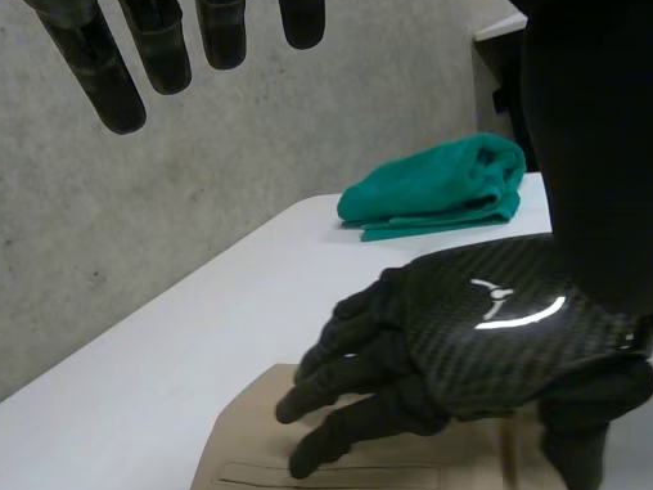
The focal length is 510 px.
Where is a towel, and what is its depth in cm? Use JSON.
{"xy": [459, 184], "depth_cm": 59.8}
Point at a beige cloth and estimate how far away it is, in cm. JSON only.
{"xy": [478, 480], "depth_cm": 25.6}
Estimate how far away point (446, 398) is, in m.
0.208
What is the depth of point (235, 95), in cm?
89.5
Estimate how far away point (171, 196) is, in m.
0.793
